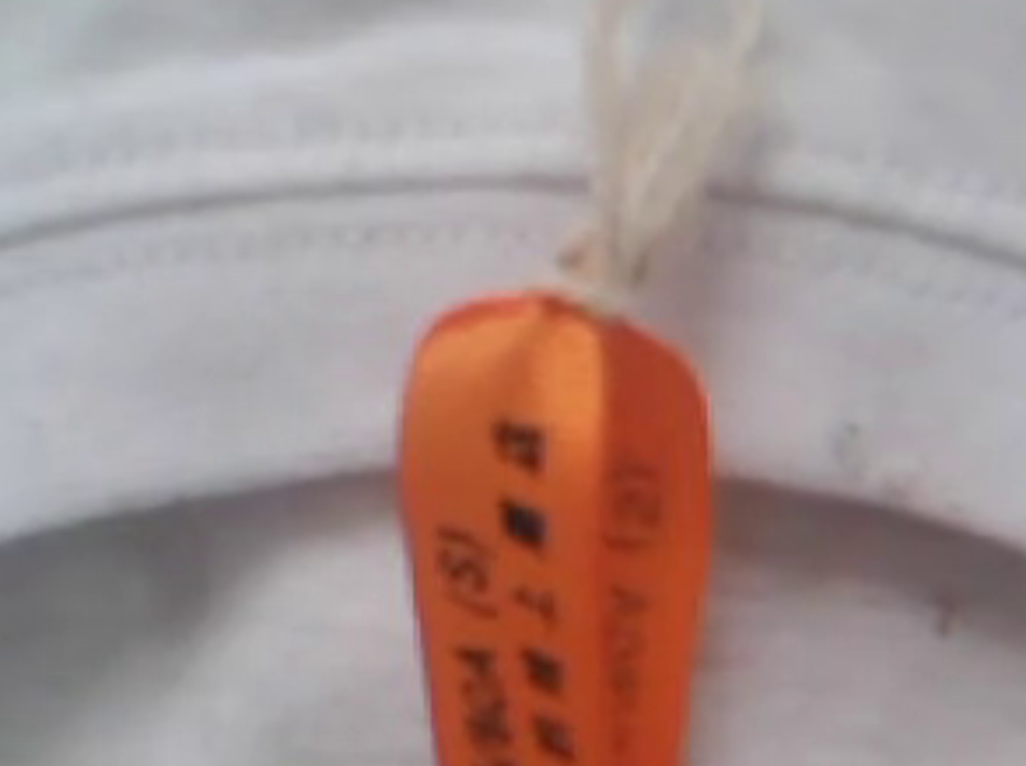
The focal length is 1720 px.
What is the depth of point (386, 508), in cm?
11.0
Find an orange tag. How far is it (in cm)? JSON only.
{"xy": [558, 428], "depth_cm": 8.7}
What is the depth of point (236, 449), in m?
0.11
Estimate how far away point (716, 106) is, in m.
0.10
